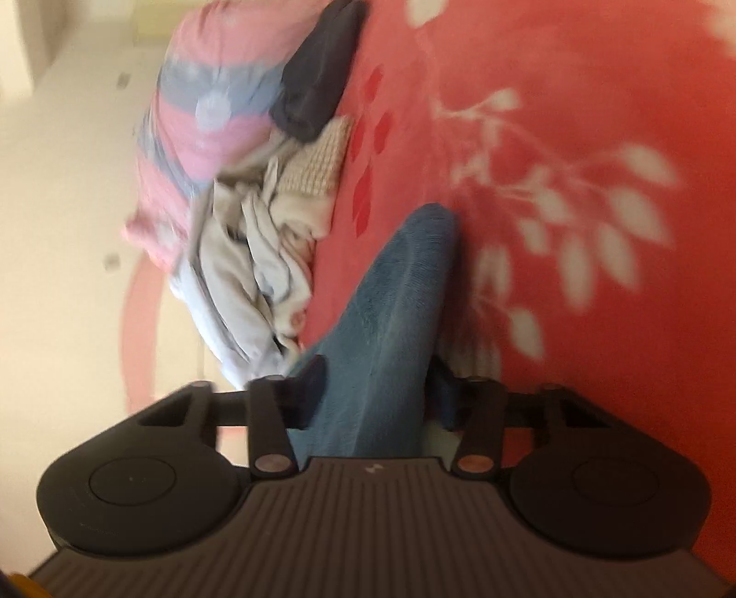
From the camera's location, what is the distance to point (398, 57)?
0.300 m

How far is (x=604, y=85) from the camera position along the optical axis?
9.1 centimetres

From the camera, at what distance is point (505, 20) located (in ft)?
0.474

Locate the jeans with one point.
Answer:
[391,299]

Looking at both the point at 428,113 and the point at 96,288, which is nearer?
the point at 428,113

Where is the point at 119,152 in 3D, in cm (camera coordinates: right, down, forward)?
(-128.5, -66.6, 130.4)

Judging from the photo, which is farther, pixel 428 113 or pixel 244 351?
pixel 244 351

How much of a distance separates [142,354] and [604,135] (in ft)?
4.593

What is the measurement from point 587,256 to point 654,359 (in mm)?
43

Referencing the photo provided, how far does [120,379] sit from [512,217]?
143.6cm

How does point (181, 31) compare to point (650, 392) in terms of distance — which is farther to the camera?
point (181, 31)

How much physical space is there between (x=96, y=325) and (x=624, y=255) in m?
1.557

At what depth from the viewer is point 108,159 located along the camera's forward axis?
1268 mm

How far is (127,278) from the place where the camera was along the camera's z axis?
1177mm

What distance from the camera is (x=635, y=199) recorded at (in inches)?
3.34

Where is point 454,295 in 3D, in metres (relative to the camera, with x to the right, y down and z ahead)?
(0.043, 0.006, 0.179)

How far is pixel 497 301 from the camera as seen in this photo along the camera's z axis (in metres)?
0.148

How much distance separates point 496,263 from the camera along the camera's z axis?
0.497 feet
